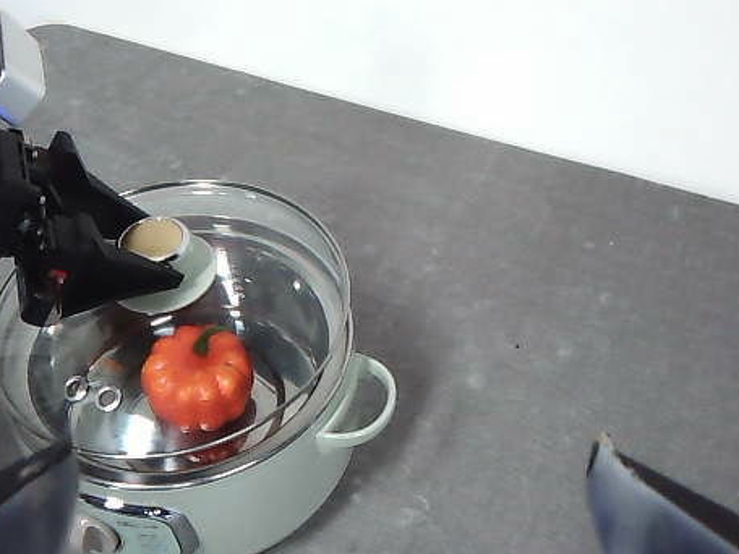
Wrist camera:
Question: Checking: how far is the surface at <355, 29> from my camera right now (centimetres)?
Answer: 86.3 centimeters

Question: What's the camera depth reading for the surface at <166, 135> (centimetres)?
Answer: 86.9 centimeters

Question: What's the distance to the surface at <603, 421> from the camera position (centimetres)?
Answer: 61.7 centimeters

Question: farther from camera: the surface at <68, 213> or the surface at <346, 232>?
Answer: the surface at <346, 232>

